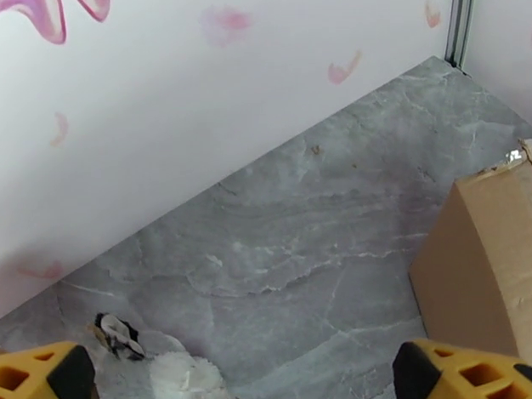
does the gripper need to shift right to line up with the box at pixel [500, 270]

Yes

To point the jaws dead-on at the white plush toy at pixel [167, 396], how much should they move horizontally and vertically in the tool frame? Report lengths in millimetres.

64 mm left, 173 mm down

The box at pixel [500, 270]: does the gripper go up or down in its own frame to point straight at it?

Down

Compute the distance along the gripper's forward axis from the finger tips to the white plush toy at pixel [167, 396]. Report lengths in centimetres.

~8.3 cm

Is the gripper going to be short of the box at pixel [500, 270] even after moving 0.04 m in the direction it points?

Yes

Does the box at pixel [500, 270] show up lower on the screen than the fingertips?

No

